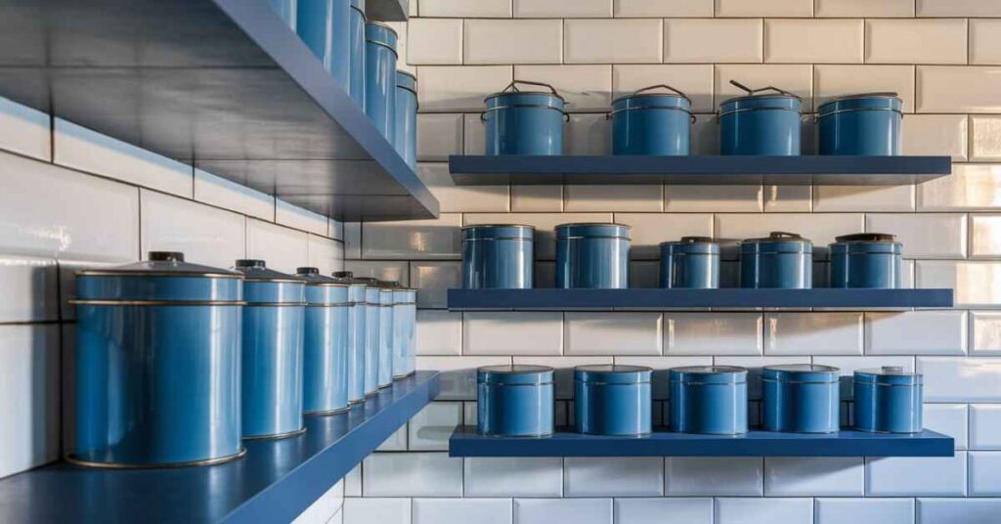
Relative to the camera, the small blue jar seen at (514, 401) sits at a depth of 1.68 meters.
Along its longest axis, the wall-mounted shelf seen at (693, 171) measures 0.72 meters.
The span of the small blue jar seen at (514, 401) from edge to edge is 0.11 meters.
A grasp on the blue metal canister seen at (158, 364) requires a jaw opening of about 0.12 meters.
